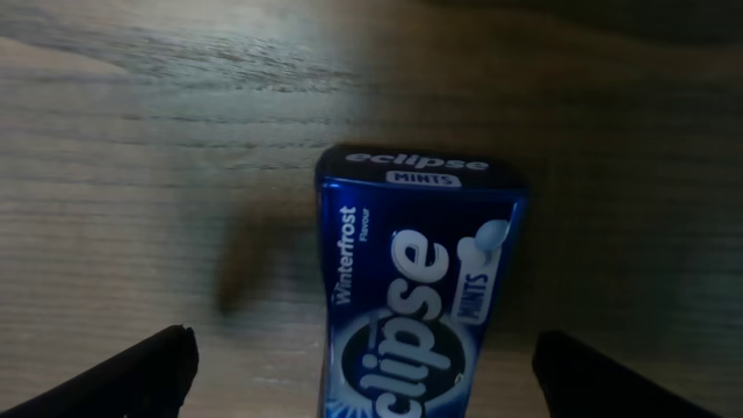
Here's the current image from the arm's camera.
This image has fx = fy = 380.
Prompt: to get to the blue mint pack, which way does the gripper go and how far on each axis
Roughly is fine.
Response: right 9 mm, up 28 mm, back 14 mm

